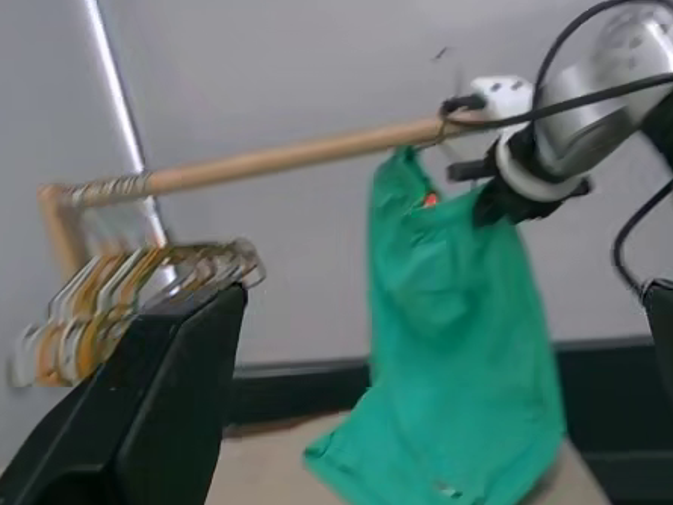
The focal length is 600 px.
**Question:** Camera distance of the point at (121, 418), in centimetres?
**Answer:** approximately 6.5 centimetres

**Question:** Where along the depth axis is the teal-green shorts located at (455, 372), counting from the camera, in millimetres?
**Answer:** approximately 563 millimetres

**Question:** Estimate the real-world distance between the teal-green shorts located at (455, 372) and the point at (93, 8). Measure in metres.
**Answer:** approximately 1.048 metres

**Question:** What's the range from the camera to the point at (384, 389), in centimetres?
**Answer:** approximately 60.2 centimetres

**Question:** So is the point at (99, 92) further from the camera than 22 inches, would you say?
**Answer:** yes

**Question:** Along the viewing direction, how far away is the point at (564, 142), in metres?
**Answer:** approximately 0.384 metres

